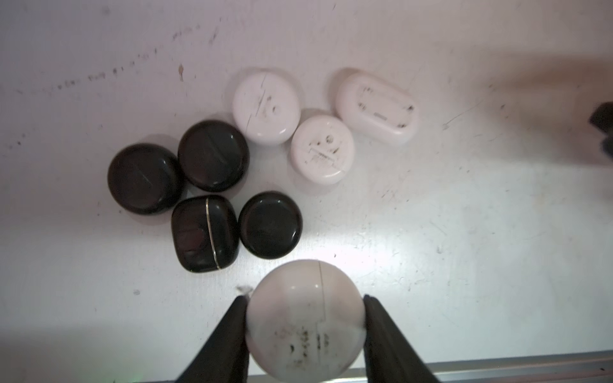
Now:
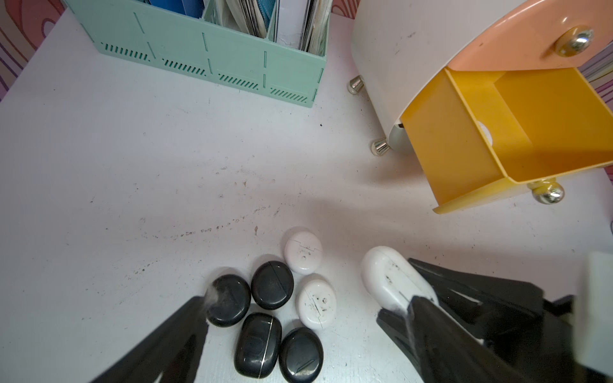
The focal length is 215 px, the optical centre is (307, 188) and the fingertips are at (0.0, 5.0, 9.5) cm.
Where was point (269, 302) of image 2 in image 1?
[206, 181]
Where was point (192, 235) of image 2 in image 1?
[77, 85]
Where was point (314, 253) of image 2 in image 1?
[282, 106]
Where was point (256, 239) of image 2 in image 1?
[183, 87]
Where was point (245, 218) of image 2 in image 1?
[158, 51]
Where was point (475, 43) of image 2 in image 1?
out of view
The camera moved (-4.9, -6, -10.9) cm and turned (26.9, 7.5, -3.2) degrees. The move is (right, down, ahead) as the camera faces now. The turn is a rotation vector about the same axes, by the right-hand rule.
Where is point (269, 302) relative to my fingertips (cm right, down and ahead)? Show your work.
In image 1: (206, 181)
Lens distortion: small
Without the rotation = (206, 181) rotated by (-26.9, -7.5, 3.2) degrees = (154, 284)
Parallax in x = 154 - 269 = -115 px
Pixels from centre = 154 - 307 = -153 px
Depth = (focal length * move right - pixels from centre * move ahead) / parallax = (215 * (-4.9) - (-153) * (-10.9)) / (-115) = (-1053.5 - 1667.7) / (-115) = -2721.2 / (-115) = 23.7 cm
Right of the camera: about -4.2 cm
Down from the camera: about 11.8 cm
From the fingertips = (right, down, depth) - fingertips = (-4.2, 11.8, 23.7) - (0.0, 5.0, 9.5) = (-4.2, 6.8, 14.2) cm
Would closing now pinch that exact spot? no
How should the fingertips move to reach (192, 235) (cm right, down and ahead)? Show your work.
In image 1: (77, 85)
Lens distortion: small
Without the rotation = (77, 85) rotated by (-26.9, -7.5, 3.2) degrees = (47, 173)
Parallax in x = 47 - 192 = -145 px
Pixels from centre = 47 - 307 = -260 px
Depth = (focal length * move right - pixels from centre * move ahead) / parallax = (215 * (-4.9) - (-260) * (-10.9)) / (-145) = (-1053.5 - 2834) / (-145) = -3887.5 / (-145) = 26.8 cm
Right of the camera: about -14.3 cm
Down from the camera: about 5.5 cm
From the fingertips = (right, down, depth) - fingertips = (-14.3, 5.5, 26.8) - (0.0, 5.0, 9.5) = (-14.3, 0.5, 17.3) cm
Would closing now pinch that exact spot? no
